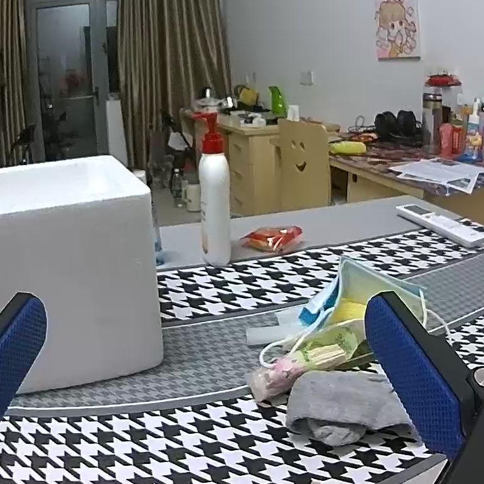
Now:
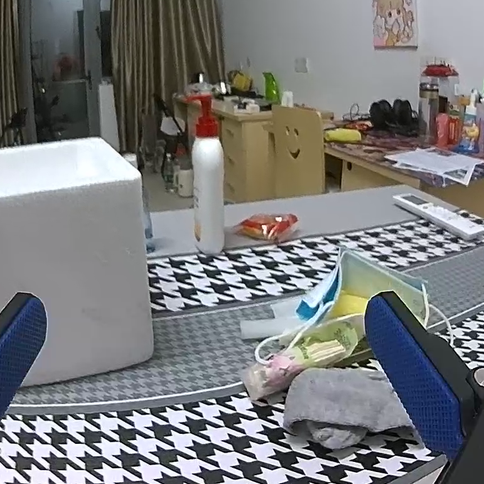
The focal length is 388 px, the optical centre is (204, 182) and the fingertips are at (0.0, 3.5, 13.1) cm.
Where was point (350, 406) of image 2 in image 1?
[350, 405]
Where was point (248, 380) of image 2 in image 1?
[253, 383]
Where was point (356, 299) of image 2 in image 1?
[357, 306]
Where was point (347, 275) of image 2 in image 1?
[348, 283]
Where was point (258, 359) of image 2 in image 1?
[262, 363]
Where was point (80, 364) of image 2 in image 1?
[92, 370]
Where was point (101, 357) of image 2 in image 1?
[112, 364]
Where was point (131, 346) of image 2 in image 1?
[141, 353]
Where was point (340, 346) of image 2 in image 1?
[341, 350]
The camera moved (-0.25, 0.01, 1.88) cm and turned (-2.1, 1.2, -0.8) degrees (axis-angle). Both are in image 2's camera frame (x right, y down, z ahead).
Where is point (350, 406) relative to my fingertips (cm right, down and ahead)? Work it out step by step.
Match in image 1: (350, 405)
Lens distortion: significant, but it mostly cancels in the depth
With the camera's turn undone = (350, 405) rotated by (2.1, -1.2, 0.8) degrees = (335, 387)
Parallax in y = 387 - 406 = -19 px
Pixels from centre = 387 - 182 = 205 px
Depth = (focal length · move down - pixels from centre · move ahead) / parallax = (388 · 0.01 - 205 · 1.88) / (-19) = (3.88 - 385.4) / (-19) = -381.52 / (-19) = 20.1 cm
Right of the camera ≈ 9.2 cm
Down from the camera ≈ 14.0 cm
From the fingertips = (right, down, depth) - fingertips = (9.2, 14.0, 20.1) - (0.0, 3.5, 13.1) = (9.2, 10.5, 7.0) cm
Between the fingers? no
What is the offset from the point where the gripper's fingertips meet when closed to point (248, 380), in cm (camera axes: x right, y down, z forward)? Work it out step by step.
Match in image 1: (253, 383)
Lens distortion: too large to triangulate
Estimated depth ≈ 25.4 cm
Right of the camera ≈ 3.3 cm
Down from the camera ≈ 14.4 cm
From the fingertips = (right, down, depth) - fingertips = (3.3, 14.4, 25.4) - (0.0, 3.5, 13.1) = (3.3, 10.9, 12.3) cm
Between the fingers? no
